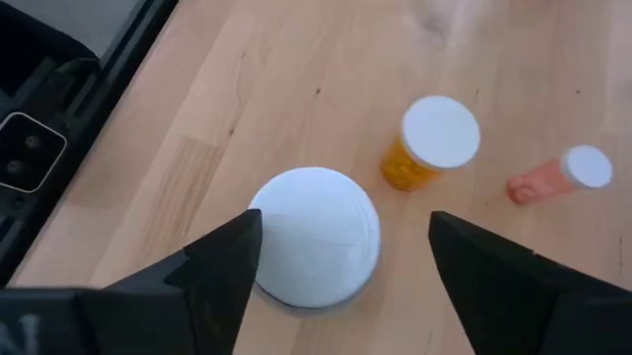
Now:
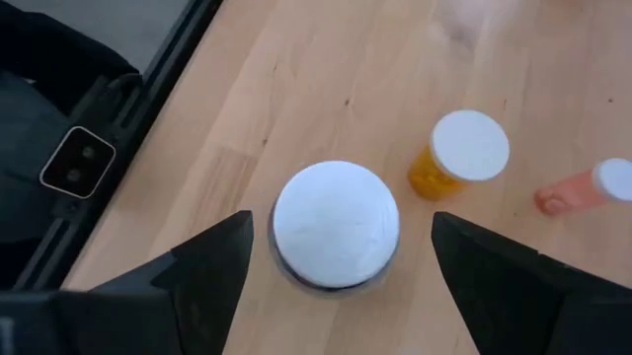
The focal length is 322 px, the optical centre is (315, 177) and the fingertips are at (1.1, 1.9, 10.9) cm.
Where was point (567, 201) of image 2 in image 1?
[537, 190]
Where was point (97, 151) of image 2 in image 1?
[43, 141]
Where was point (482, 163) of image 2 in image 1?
[453, 150]
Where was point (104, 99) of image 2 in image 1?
[52, 83]
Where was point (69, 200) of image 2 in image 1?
[12, 195]
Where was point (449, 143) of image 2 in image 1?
[421, 129]
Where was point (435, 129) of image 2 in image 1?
[407, 114]
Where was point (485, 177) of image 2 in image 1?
[457, 164]
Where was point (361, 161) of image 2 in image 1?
[333, 152]
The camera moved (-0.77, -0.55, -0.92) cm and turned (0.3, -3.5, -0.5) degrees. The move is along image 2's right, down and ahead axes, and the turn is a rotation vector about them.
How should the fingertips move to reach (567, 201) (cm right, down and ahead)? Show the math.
Same point in image 1: (537, 190)
Lens distortion: small
Without the rotation = (537, 190) rotated by (-0.3, 3.5, 0.5) degrees = (567, 194)
Shift in y = 194 - 201 = -7 px, too small to triangulate
Estimated depth ≈ 21.9 cm
Right of the camera ≈ 17.4 cm
Down from the camera ≈ 1.6 cm
From the fingertips = (right, down, depth) - fingertips = (17.4, 1.6, 21.9) - (1.1, 1.9, 10.9) = (16.3, -0.3, 11.0) cm
Is that point where the fingertips would close? no
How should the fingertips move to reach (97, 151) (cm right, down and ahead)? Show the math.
Same point in image 1: (43, 141)
Lens distortion: small
Without the rotation = (43, 141) rotated by (-0.3, 3.5, 0.5) degrees = (76, 142)
Shift in x = 76 - 97 = -21 px
Pixels from centre = 76 - 315 = -239 px
Depth = (focal length × move right - pixels from centre × move ahead) / shift = (322 × (-0.77) - (-239) × (-0.92)) / (-21) = (-247.94 - 219.88) / (-21) = -467.82 / (-21) = 22.3 cm
Right of the camera ≈ -15.3 cm
Down from the camera ≈ -1.9 cm
From the fingertips = (right, down, depth) - fingertips = (-15.3, -1.9, 22.3) - (1.1, 1.9, 10.9) = (-16.4, -3.8, 11.4) cm
Is that point where the fingertips would close? no
